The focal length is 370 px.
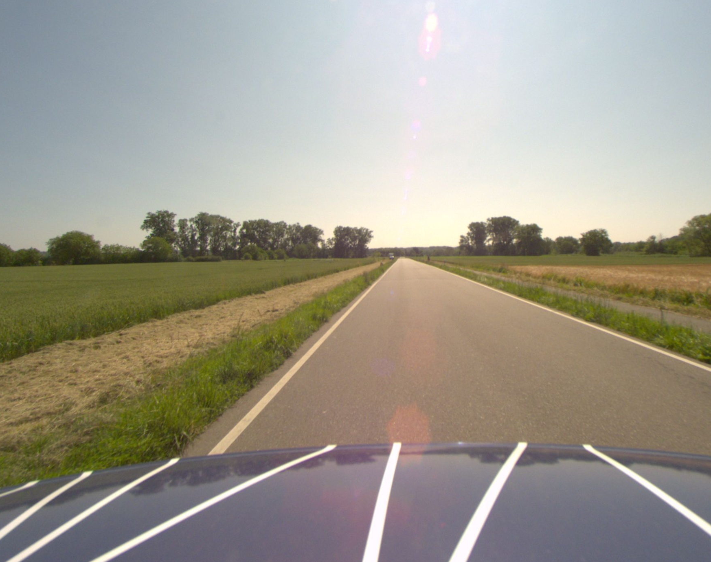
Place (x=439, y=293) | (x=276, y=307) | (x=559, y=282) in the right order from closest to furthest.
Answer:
1. (x=439, y=293)
2. (x=276, y=307)
3. (x=559, y=282)

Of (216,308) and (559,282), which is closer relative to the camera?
(216,308)

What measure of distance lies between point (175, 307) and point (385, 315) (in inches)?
342

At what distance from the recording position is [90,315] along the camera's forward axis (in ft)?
38.3

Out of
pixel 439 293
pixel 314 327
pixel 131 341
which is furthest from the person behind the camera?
pixel 439 293

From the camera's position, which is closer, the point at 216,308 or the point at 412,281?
the point at 216,308

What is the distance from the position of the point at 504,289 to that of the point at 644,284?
21.4 ft

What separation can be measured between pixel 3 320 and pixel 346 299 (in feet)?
31.8

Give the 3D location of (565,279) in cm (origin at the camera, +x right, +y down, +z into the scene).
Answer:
(1230, -7, 2020)

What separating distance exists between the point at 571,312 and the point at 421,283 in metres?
11.6

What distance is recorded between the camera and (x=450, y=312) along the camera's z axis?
10.3 m

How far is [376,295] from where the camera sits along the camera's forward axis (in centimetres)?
1544

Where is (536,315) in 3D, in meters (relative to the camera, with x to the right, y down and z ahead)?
(5.06, 0.96, 9.76)

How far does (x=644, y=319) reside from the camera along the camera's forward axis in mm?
9613

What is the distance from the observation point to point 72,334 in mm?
10692

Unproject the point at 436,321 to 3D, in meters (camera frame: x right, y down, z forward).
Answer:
(2.07, 0.99, 9.01)

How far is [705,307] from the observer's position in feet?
33.2

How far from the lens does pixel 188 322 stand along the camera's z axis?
13.5 m

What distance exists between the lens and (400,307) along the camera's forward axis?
1159cm

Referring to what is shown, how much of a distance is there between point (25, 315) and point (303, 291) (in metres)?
12.5

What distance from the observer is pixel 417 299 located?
13.5 meters

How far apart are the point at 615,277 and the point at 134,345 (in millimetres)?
22458

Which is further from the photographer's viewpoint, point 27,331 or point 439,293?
point 439,293
